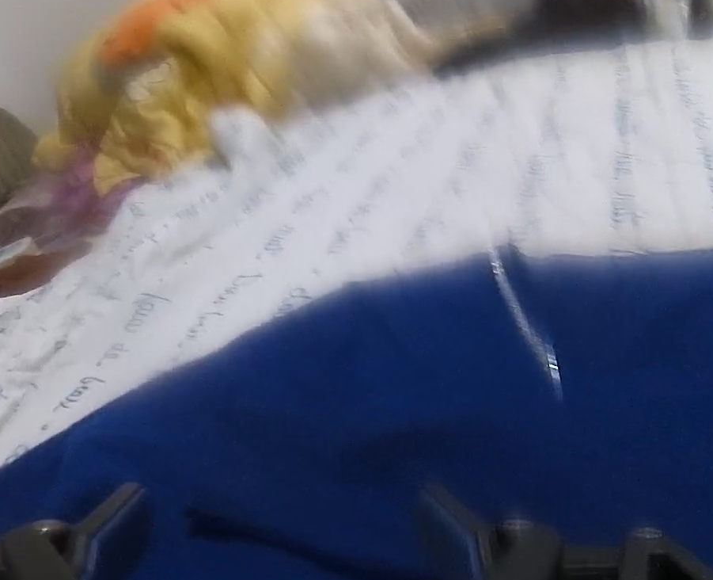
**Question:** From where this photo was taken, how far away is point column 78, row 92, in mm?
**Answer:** 864 mm.

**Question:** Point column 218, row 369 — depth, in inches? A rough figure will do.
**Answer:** 13 in.

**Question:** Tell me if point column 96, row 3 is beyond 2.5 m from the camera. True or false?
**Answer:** False.

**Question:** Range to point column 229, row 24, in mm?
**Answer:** 859 mm.

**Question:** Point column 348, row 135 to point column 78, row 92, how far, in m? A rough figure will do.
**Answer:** 0.54 m.

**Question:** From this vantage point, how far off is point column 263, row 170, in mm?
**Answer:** 576 mm.

